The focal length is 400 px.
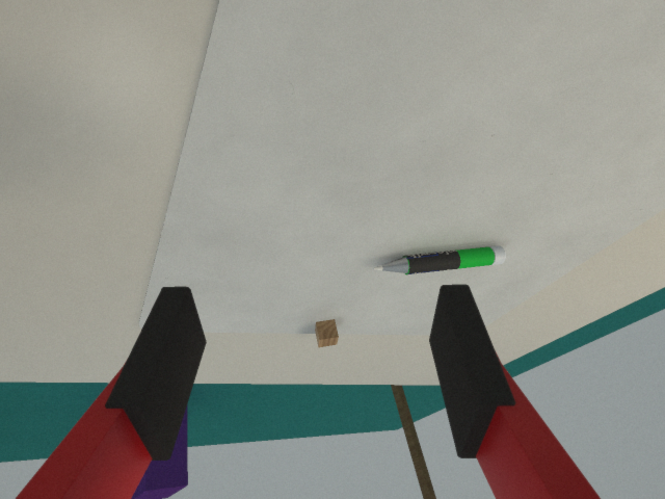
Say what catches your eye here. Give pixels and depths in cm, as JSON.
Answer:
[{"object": "marker", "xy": [446, 260], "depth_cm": 32.7}, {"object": "cube", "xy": [326, 333], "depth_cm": 39.2}]

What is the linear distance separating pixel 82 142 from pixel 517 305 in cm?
45.5

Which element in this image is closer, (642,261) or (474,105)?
(474,105)

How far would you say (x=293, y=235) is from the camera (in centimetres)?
27.9

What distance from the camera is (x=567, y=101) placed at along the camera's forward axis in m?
0.231

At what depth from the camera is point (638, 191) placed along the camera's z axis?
12.82 inches

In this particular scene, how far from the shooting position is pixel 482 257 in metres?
0.334

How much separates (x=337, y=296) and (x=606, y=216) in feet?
0.798

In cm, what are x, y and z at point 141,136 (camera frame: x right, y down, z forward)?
(-9.2, -5.4, 19.4)

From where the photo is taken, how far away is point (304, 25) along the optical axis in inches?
6.57

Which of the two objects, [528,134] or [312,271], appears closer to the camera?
[528,134]

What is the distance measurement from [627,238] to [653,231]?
25 mm

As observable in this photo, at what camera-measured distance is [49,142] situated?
7.37 inches

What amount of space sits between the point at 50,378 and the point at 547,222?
47.1cm

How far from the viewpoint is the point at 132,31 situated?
0.157 meters

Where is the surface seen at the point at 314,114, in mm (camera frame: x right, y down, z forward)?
(-9, -68, 203)

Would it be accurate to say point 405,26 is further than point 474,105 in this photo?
No

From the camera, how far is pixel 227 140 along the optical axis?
0.205m
